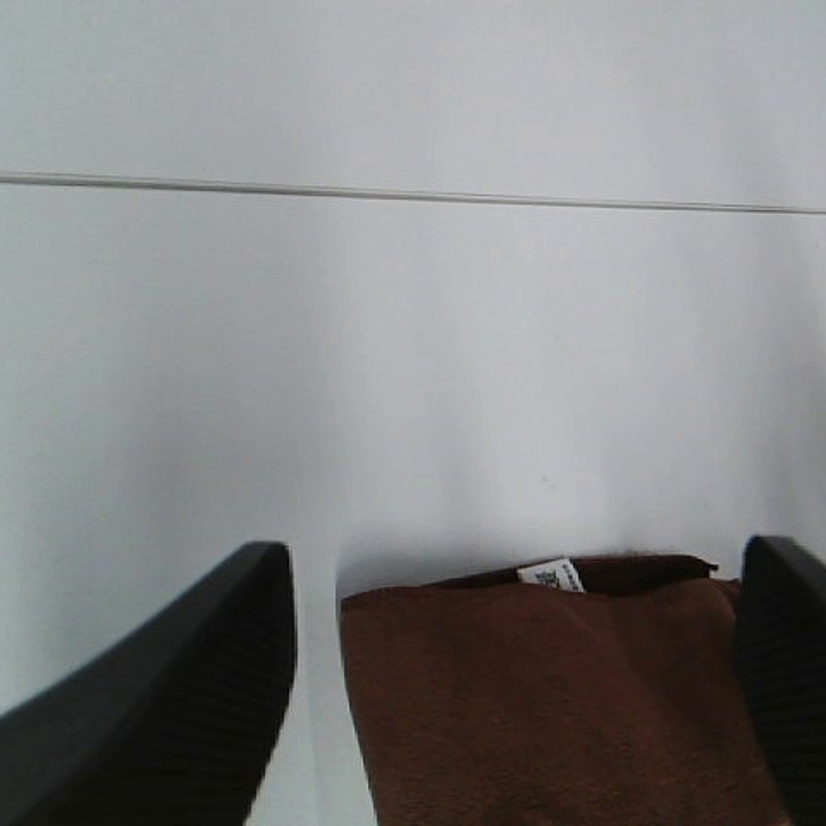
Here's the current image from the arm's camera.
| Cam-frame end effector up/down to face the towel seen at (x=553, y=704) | Down. |
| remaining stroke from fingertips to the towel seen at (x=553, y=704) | 13.9 centimetres. |
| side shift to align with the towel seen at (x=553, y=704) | Right 1.6 centimetres. |
